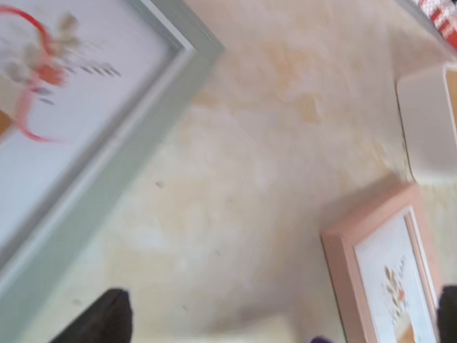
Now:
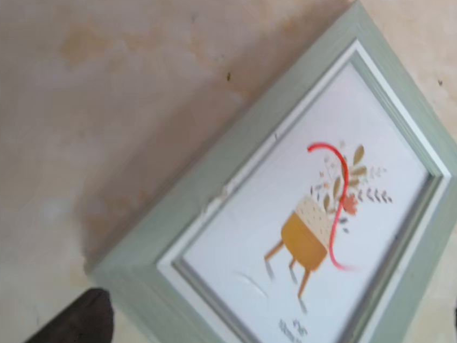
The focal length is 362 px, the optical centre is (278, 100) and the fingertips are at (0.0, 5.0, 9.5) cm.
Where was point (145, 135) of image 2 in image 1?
out of view
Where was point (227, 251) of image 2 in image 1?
out of view
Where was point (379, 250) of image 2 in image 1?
[99, 122]
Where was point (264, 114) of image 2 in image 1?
out of view
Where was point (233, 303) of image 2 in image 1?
out of view
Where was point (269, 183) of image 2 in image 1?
out of view
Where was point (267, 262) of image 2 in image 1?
out of view
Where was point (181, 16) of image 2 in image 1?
out of view
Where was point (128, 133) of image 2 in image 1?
out of view
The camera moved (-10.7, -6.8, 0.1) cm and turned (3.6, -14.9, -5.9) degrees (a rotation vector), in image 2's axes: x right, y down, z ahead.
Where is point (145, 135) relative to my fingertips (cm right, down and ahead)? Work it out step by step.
In image 1: out of view, so can't triangulate
Estimated depth: about 16.9 cm
Right of the camera: about -6.3 cm
Down from the camera: about 1.5 cm
From the fingertips = (right, down, depth) - fingertips = (-6.3, 1.5, 16.9) - (0.0, 5.0, 9.5) = (-6.3, -3.5, 7.4) cm
Would closing now pinch that exact spot? no
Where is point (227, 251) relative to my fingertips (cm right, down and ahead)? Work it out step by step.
In image 1: out of view, so can't triangulate
Estimated depth: about 17.5 cm
Right of the camera: about -2.5 cm
Down from the camera: about 6.8 cm
From the fingertips = (right, down, depth) - fingertips = (-2.5, 6.8, 17.5) - (0.0, 5.0, 9.5) = (-2.5, 1.8, 8.0) cm
Would closing now pinch that exact spot? no
